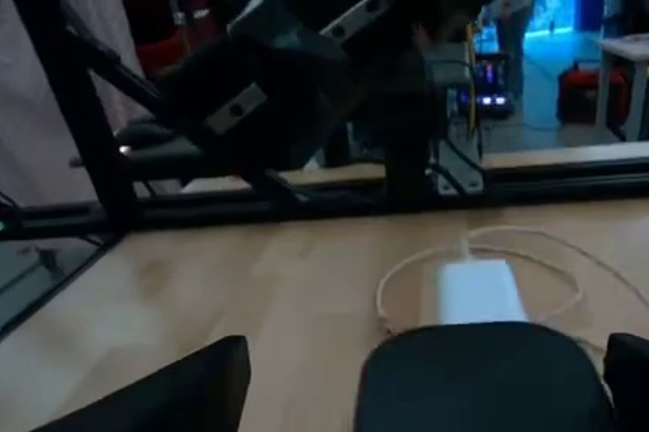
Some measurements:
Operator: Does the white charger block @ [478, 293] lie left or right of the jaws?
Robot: That's right.
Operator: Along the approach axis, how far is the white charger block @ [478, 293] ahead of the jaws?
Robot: 43 millimeters.
